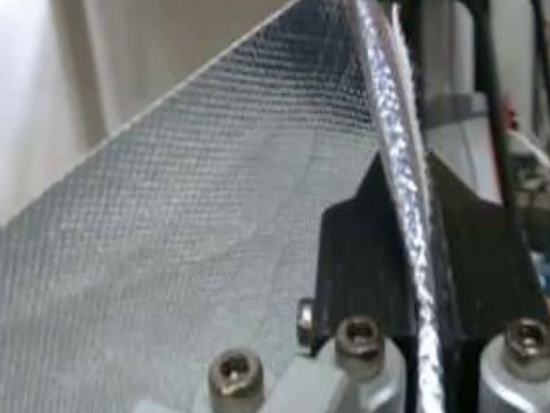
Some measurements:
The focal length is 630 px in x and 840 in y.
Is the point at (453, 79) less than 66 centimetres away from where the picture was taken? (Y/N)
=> N.
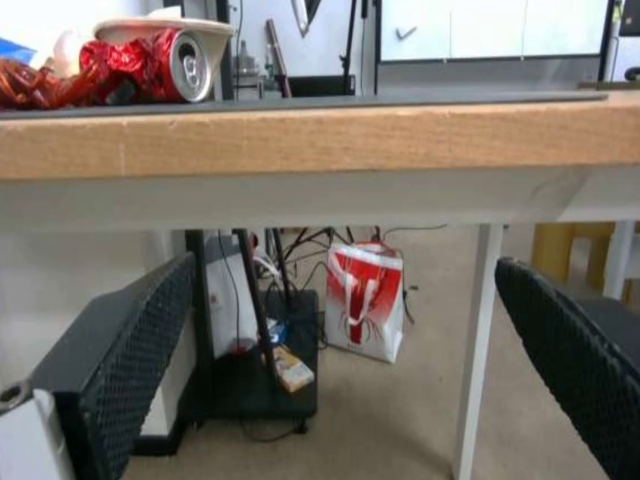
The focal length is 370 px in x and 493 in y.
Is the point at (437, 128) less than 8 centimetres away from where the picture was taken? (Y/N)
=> N.
